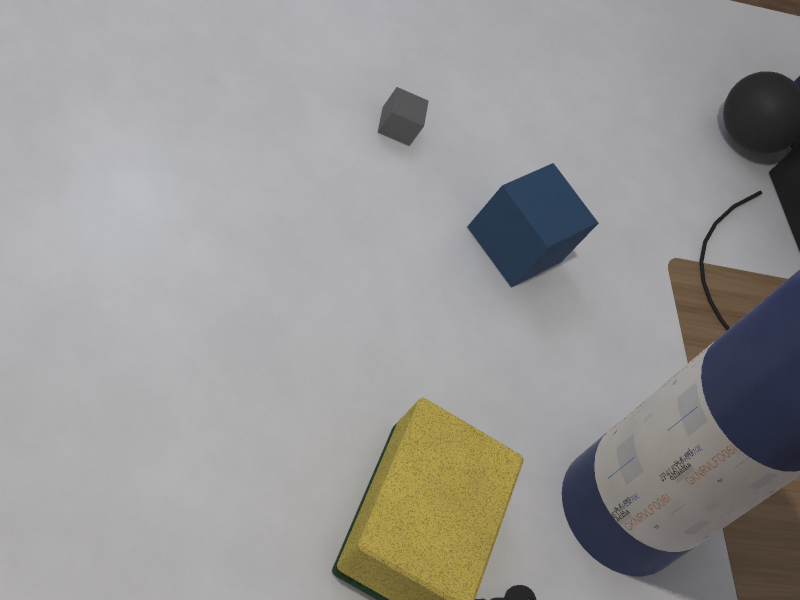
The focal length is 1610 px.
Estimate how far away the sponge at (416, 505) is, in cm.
93.3
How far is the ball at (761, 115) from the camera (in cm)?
121.2
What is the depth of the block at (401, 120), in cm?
107.3
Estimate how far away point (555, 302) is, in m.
1.090
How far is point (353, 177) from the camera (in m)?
1.069
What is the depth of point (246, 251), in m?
1.000
